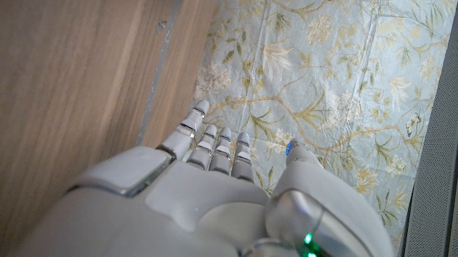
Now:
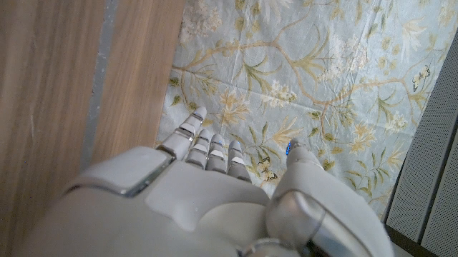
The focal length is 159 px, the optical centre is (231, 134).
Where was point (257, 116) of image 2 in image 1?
[264, 161]
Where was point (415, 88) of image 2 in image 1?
[409, 133]
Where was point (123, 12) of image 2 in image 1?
[157, 97]
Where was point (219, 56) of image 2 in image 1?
[228, 108]
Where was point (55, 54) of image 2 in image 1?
[112, 149]
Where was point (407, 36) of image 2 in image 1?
[395, 90]
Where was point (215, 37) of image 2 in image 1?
[224, 93]
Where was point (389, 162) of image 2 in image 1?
[395, 204]
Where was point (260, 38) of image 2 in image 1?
[265, 93]
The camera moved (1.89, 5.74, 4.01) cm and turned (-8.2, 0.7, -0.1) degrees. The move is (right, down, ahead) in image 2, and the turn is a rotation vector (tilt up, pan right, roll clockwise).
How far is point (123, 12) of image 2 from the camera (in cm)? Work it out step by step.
Match in image 1: (157, 97)
Lens distortion: small, but non-square pixels can throw off triangulation
Depth by eye ~ 21.7 cm
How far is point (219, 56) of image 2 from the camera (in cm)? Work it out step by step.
Match in image 1: (228, 108)
Lens distortion: small, but non-square pixels can throw off triangulation
Depth by eye ~ 44.4 cm
